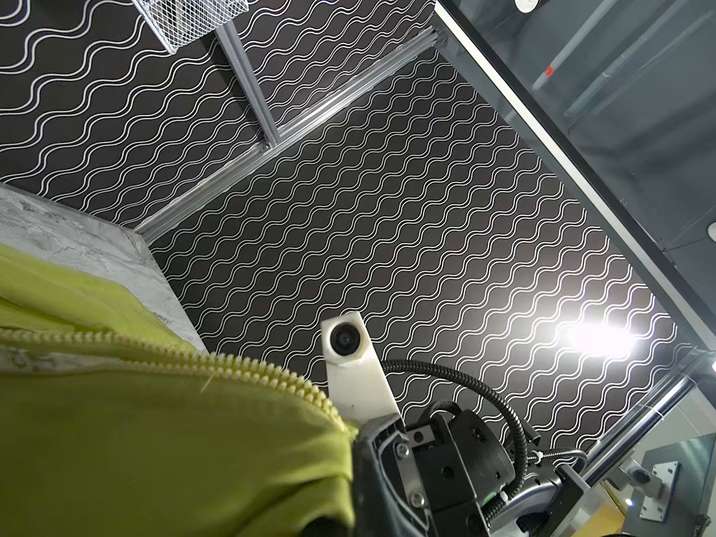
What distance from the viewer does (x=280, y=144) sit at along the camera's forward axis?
769 mm

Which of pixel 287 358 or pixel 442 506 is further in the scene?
pixel 287 358

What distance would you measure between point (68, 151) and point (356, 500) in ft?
2.279

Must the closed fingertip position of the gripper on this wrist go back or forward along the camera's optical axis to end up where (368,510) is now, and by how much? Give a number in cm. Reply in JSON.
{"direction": "back", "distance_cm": 3.1}

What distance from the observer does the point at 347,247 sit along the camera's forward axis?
0.751 meters

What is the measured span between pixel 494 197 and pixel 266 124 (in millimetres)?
589

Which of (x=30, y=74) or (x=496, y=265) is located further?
(x=496, y=265)

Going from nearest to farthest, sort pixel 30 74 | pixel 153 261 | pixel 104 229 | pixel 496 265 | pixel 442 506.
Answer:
pixel 442 506 → pixel 30 74 → pixel 104 229 → pixel 153 261 → pixel 496 265

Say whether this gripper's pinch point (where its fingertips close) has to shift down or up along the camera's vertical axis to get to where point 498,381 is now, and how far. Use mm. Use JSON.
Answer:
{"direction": "down", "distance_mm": 199}

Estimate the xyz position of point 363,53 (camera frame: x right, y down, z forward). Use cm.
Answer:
(1.3, -51.2, 74.0)

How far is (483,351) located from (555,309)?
0.201 meters

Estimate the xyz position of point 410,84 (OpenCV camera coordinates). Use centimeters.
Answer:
(14.3, -47.2, 80.2)

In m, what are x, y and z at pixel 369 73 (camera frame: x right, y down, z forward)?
(0.032, -0.490, 0.783)

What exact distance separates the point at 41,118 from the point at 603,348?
116.1cm

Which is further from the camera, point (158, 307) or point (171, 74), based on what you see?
point (158, 307)

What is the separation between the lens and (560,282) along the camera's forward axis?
740 mm

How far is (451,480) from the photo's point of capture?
177 mm

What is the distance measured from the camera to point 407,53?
801mm

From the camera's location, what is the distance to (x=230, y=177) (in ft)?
2.512

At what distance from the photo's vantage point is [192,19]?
318 mm

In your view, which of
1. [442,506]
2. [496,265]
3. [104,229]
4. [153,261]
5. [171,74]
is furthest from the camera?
[496,265]

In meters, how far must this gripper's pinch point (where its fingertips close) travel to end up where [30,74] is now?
0.595

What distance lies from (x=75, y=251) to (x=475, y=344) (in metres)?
0.788

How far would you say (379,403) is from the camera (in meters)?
0.194

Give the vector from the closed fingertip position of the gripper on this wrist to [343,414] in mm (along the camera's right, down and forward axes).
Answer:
(-8, 41, 101)

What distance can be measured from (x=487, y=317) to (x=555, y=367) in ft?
0.609

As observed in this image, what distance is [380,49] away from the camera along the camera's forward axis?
76.6cm
